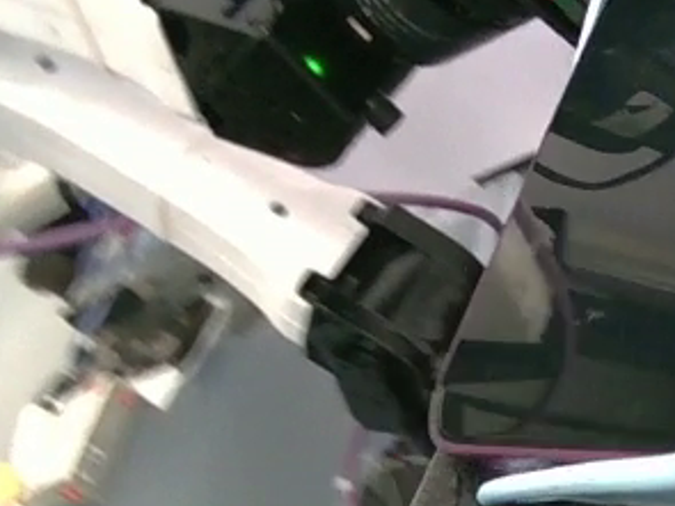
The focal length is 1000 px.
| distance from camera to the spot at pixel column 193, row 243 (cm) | 48.8 |
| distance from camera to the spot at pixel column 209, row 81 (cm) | 34.2 |
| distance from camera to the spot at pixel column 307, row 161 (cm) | 34.4 |
